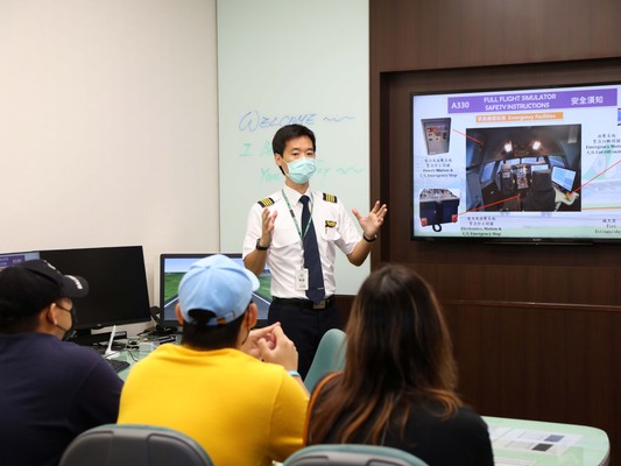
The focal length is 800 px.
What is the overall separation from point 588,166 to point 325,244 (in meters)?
1.50

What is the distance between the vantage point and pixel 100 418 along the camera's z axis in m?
2.14

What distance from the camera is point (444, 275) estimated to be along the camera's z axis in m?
4.62

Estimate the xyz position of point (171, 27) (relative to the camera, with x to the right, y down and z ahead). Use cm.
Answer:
(-81, -120, 466)

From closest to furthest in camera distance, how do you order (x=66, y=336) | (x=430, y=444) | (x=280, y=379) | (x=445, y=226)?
(x=430, y=444) < (x=280, y=379) < (x=66, y=336) < (x=445, y=226)

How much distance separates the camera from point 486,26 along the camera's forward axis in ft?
14.5

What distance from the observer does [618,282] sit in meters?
4.27

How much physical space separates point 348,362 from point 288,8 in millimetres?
3524

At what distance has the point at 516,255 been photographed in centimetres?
450

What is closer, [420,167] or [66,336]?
[66,336]

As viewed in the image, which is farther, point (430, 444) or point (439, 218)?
point (439, 218)

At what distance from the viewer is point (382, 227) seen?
187 inches

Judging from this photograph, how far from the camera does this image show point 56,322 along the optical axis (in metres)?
2.25

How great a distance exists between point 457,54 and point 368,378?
316 centimetres

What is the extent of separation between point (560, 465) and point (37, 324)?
4.96 ft

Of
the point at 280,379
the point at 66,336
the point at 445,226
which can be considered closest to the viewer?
the point at 280,379

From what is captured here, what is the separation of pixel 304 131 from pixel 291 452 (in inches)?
93.2

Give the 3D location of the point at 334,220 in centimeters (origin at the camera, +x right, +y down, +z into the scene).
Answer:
(13, -6, 409)

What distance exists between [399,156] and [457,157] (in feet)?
1.25

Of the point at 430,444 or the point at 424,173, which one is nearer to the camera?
the point at 430,444

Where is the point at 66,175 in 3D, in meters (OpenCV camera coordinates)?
(-1.20, -0.28, 3.91)

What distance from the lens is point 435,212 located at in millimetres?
4597

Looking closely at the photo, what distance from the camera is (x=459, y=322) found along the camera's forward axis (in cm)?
453
